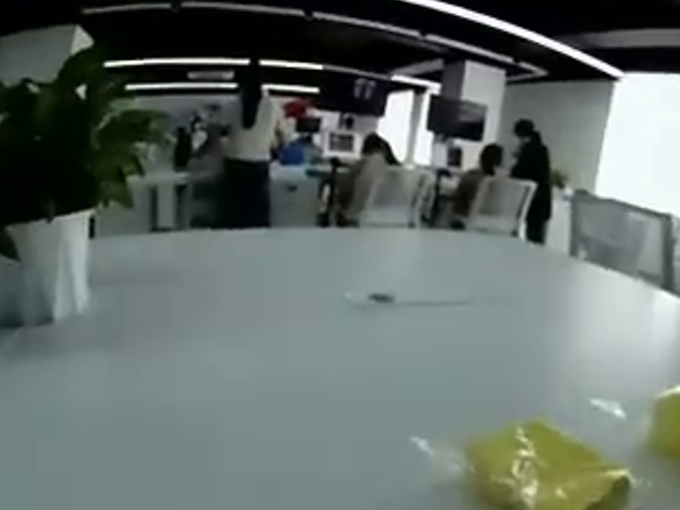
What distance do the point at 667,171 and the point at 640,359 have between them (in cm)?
352.0

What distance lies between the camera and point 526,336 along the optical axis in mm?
473

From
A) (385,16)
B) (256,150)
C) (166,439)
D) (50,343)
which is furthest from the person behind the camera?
(385,16)

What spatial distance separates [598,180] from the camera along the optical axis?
374.8cm

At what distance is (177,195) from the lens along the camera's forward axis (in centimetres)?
319.9

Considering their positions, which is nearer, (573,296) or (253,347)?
(253,347)

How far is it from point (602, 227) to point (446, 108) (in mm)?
2413

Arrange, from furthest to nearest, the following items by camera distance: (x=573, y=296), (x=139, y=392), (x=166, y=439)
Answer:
1. (x=573, y=296)
2. (x=139, y=392)
3. (x=166, y=439)

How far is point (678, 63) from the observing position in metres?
2.950

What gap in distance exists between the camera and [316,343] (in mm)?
428

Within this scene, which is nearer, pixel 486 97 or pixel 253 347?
pixel 253 347

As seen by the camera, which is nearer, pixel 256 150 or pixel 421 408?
pixel 421 408

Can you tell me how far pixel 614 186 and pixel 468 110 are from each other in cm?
144.4

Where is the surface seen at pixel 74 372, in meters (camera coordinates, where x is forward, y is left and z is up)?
(0.349, 0.231, -0.085)

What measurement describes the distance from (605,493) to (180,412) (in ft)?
0.923

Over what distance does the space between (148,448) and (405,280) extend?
0.419 meters

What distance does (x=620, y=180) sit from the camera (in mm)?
3507

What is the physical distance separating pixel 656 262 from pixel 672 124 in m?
2.618

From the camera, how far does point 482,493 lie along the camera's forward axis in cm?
24.3

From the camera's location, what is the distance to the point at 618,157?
3.541 metres

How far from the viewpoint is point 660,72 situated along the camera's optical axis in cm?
313.4

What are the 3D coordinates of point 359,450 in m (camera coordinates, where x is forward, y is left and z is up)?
(0.284, -0.009, -0.123)

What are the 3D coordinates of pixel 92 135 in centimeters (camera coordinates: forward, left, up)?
(51.0, 30.7, 15.4)
